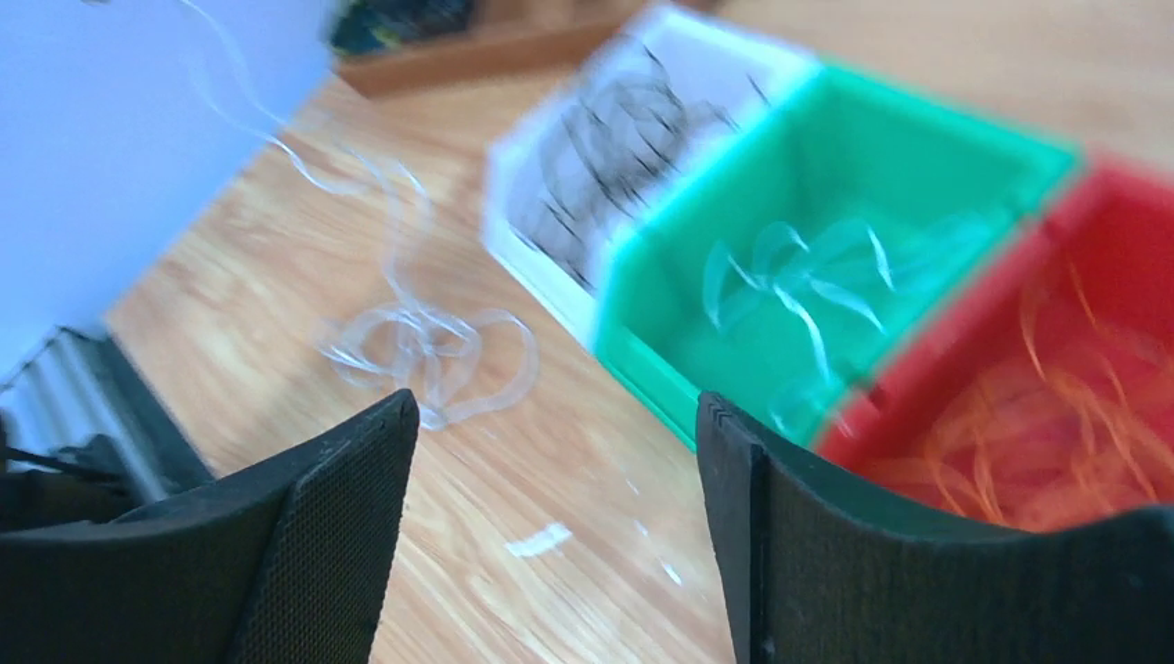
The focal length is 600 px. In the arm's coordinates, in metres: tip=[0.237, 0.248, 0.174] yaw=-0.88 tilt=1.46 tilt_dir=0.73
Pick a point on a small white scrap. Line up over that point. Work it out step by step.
Small white scrap: at (551, 536)
Where the gripper would land: (695, 551)
Offset right in the image ~ -0.074 m
Offset up in the image ~ 0.014 m
Image right, in the arm's axes = (cos(yaw), sin(yaw)) = (cos(-0.88), sin(-0.88)) = (0.637, -0.771)
Image up, in the arm's axes = (-sin(yaw), cos(yaw)) = (0.771, 0.637)
Move = offset right * image right + offset up * image up = -0.074 * (0.637, -0.771) + 0.014 * (0.771, 0.637) = (-0.036, 0.066) m
Goal = tip + move = (0.237, 0.248) + (-0.036, 0.066) = (0.201, 0.314) m
Distance to move = sqrt((-0.036)**2 + 0.066**2) = 0.075 m
Lined up before moving (within 0.02 m)? 0.075 >= 0.02, so no
